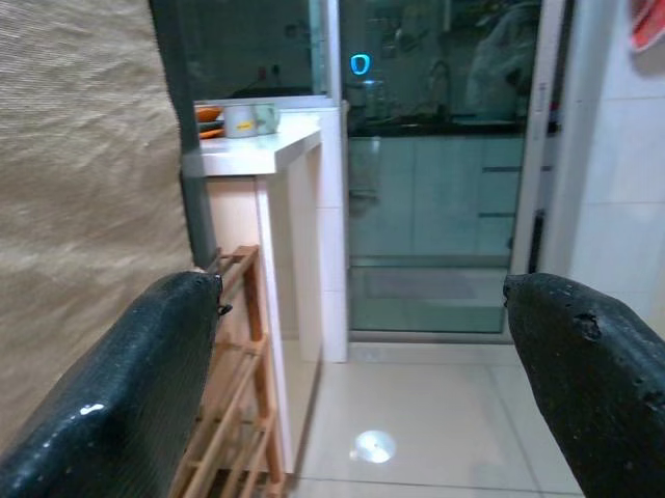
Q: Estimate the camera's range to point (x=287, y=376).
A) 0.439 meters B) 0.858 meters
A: B)
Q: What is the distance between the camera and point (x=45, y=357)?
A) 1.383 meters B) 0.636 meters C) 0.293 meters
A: C)
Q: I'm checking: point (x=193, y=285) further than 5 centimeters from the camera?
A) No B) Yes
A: B)
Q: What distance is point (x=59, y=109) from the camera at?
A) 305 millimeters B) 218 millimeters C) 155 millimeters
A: A)
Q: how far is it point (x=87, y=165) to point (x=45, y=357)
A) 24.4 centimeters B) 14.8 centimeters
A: B)
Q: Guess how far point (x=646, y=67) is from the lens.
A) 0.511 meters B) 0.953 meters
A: B)
